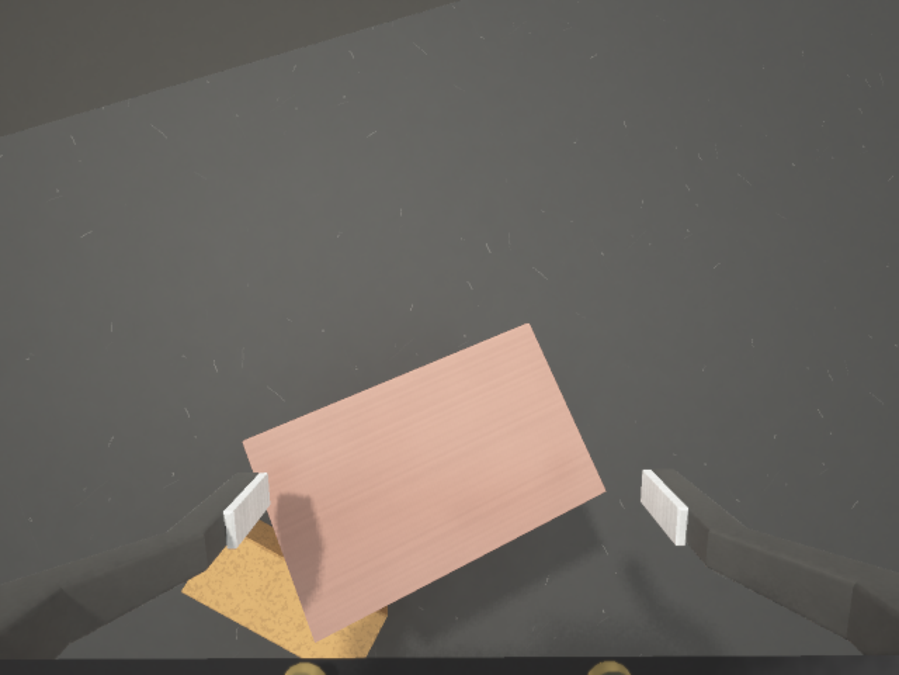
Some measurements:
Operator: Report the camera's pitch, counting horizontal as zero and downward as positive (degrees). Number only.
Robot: 77
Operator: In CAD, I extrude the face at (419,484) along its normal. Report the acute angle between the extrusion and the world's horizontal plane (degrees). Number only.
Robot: 90
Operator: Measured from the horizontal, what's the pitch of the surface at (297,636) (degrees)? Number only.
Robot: 0
